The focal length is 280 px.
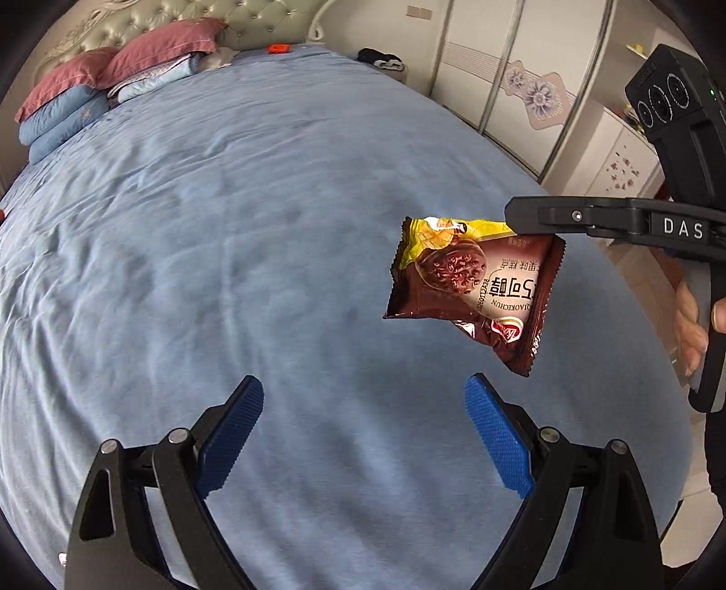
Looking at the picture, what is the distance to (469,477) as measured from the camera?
4.89 inches

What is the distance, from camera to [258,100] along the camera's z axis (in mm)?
407

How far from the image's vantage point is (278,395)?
5.56 inches

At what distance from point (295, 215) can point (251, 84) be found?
2.006 ft

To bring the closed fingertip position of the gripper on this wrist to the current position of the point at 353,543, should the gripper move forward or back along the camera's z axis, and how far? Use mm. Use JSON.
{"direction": "back", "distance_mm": 29}

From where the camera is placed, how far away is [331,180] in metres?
0.26

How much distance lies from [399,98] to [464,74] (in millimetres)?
1506

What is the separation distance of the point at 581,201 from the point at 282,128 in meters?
0.38

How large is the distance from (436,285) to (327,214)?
13.0 centimetres

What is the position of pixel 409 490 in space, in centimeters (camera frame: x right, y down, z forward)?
(2.4, 9.7, 12.0)

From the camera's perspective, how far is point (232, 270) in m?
0.19

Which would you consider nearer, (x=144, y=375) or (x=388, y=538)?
(x=388, y=538)

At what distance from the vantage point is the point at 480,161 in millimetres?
340

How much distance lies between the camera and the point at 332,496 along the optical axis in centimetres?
11.5

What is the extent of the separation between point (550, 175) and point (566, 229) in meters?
1.48

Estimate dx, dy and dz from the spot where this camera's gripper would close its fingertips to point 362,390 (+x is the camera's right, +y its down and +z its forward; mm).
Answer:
(-1, 13, 17)

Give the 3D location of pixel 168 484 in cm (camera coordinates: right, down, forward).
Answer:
(-5.0, 4.6, 4.6)

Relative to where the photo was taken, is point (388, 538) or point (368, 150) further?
point (368, 150)

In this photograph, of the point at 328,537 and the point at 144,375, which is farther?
the point at 144,375

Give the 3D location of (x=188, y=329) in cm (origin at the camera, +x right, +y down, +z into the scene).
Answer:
(-11.5, 1.7, 15.6)

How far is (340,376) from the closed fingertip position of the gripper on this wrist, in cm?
2.5

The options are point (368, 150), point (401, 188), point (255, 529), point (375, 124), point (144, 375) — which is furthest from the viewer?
point (375, 124)

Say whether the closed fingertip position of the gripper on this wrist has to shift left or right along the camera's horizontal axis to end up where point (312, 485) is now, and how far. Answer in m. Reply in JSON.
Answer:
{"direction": "left", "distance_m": 0.026}

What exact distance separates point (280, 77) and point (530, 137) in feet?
4.31

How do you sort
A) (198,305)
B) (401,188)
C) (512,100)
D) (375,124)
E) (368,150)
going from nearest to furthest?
1. (198,305)
2. (401,188)
3. (368,150)
4. (375,124)
5. (512,100)

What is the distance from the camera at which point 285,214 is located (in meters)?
0.22

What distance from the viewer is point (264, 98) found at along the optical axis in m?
0.42
